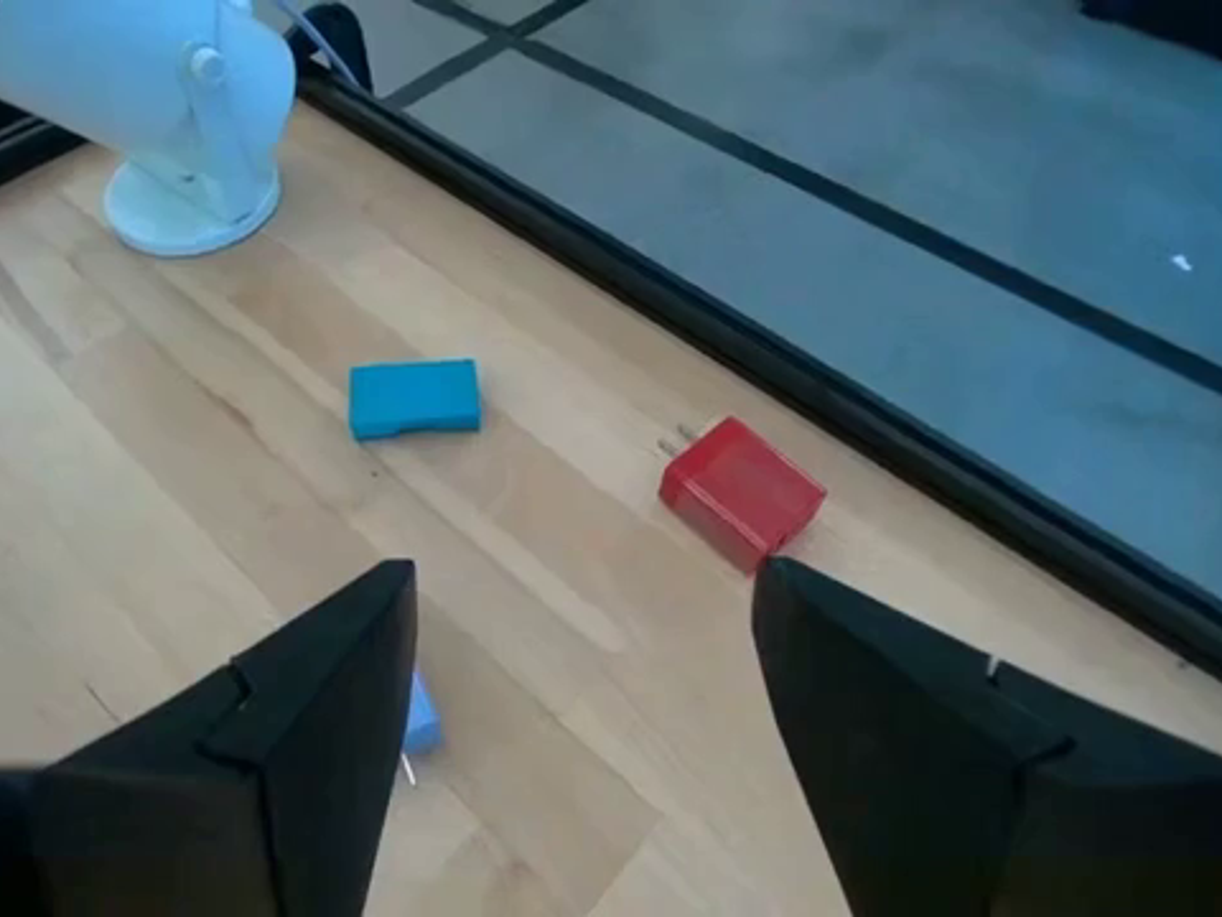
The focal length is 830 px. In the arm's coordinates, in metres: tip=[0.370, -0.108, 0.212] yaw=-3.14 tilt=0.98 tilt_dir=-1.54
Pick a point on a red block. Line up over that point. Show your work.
Red block: at (739, 492)
Going straight down, the gripper lands at: (573, 875)
Offset right in the picture ~ 0.076 m
Offset up in the picture ~ 0.145 m
Picture right, in the arm's axes = (cos(yaw), sin(yaw)) = (cos(-3.14), sin(-3.14)) = (-1.000, -0.002)
Picture up, in the arm's axes = (-sin(yaw), cos(yaw)) = (0.002, -1.000)
Move = offset right * picture right + offset up * picture up = 0.076 * (-1.000, -0.002) + 0.145 * (0.002, -1.000) = (-0.076, -0.145) m
Target = tip + move = (0.370, -0.108) + (-0.076, -0.145) = (0.294, -0.253) m
Length of the move = sqrt((-0.076)**2 + (-0.145)**2) = 0.164 m
Lined up before moving (within 0.02 m)? 0.164 >= 0.02, so no
